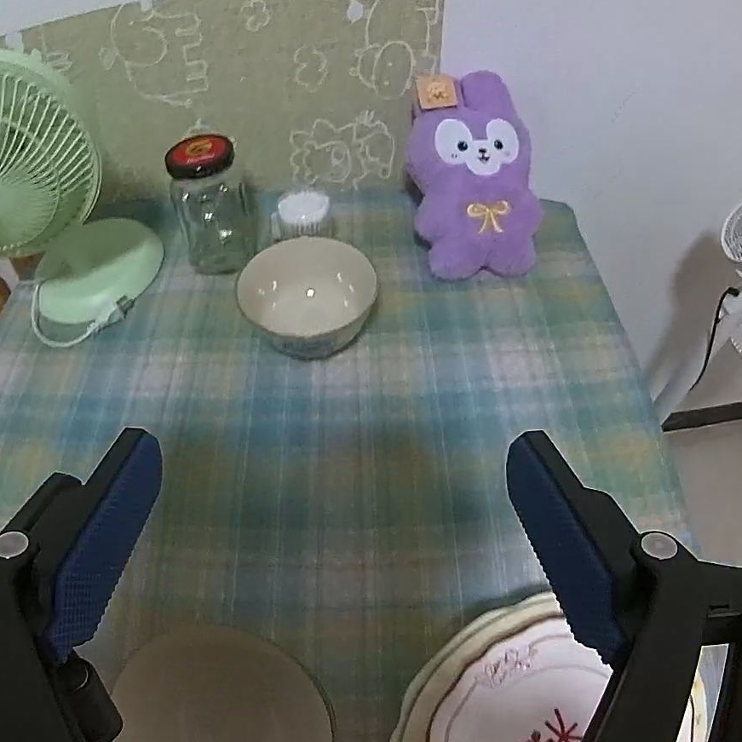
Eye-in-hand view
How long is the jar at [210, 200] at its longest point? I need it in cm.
Around 15.3 cm

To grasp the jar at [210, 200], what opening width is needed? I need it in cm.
Around 7.4 cm

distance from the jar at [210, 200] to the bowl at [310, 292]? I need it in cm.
Around 13.3 cm

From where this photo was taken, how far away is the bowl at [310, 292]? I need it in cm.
Around 50.2 cm

